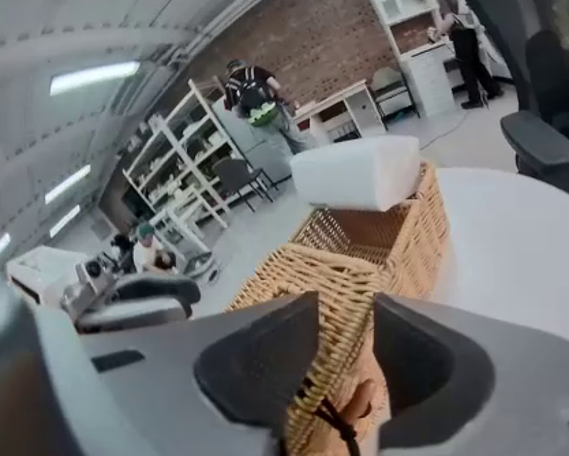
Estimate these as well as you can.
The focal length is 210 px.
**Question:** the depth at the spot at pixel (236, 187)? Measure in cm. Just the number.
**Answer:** 280.0

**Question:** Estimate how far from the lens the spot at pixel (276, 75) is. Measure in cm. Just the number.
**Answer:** 278.5

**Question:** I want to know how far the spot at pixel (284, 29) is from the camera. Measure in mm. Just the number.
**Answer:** 2267

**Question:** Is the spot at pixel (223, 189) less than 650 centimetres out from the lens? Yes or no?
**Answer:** yes

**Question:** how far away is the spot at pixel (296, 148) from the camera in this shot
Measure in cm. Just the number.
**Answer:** 232.4

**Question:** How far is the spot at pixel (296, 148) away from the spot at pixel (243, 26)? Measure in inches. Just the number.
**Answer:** 91.4

